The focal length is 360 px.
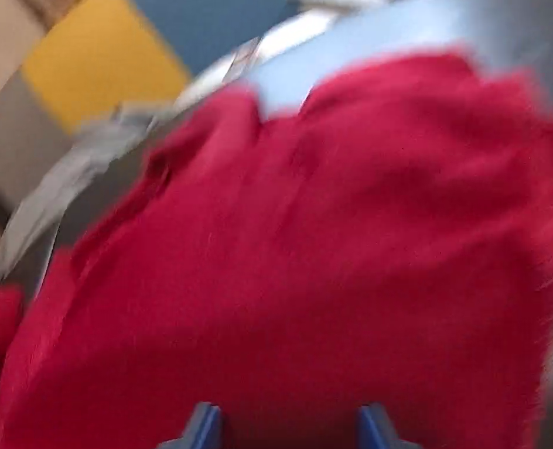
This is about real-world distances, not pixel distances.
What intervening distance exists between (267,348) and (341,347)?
30 mm

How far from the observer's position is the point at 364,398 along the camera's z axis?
11.1 cm

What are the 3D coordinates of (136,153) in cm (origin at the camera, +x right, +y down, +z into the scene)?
(-20.3, -11.3, 50.7)

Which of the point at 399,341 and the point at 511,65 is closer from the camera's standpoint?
the point at 399,341

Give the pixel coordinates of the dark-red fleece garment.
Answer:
[297,268]

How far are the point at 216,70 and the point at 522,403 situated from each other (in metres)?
0.873

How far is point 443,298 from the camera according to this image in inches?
4.74

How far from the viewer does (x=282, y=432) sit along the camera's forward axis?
0.115 m

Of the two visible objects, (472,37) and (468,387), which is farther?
(472,37)

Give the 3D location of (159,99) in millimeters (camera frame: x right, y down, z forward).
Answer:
(-342, -388, 1005)

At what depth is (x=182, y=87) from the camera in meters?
1.000

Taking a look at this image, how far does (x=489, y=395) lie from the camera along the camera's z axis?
0.095m

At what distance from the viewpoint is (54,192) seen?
2.776ft

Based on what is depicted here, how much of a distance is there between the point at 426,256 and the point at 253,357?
78 mm

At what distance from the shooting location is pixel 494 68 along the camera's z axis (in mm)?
244

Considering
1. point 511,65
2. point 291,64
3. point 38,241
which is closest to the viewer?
point 511,65

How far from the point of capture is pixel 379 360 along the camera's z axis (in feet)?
0.381
